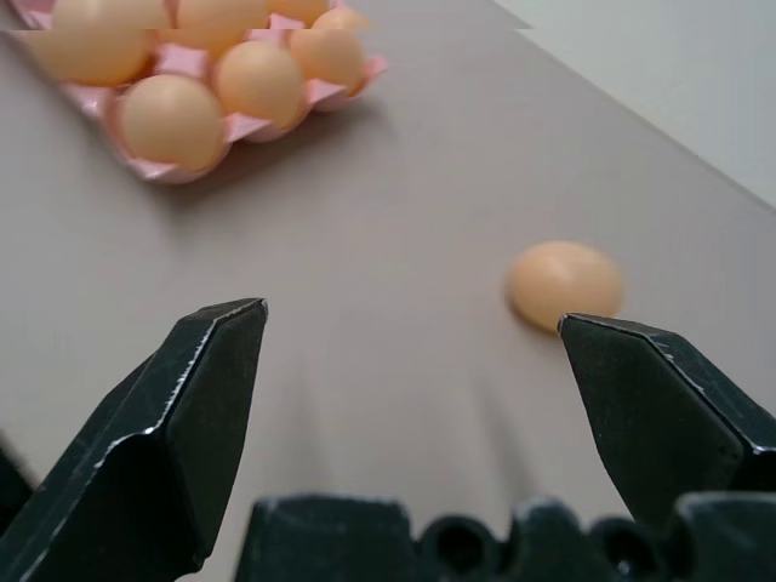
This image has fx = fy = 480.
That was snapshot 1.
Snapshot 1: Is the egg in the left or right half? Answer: left
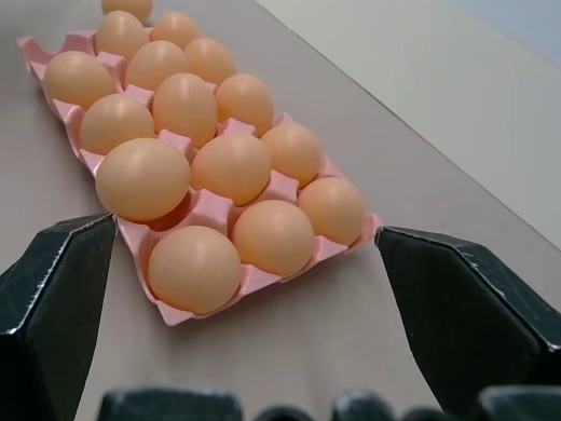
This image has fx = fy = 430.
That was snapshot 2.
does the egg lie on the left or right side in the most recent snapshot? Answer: left
